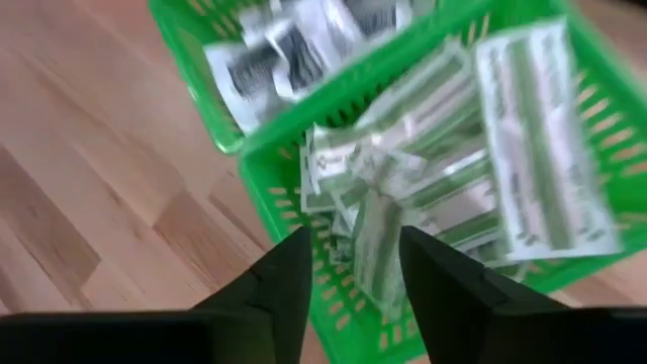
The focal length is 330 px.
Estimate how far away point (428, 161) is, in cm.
13.7
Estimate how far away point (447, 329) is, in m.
0.072
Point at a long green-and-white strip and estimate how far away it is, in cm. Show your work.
Pixel: (542, 137)
Opposite edges: (510, 29), (566, 257)
Size in the image = sqrt((566 - 510)^2 + (257 - 29)^2) = 235 px
Real size: about 9.0 cm
Depth = focal length * real size / size in the image = 330 * 9.0 / 235 = 12.6 cm
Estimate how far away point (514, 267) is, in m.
0.124
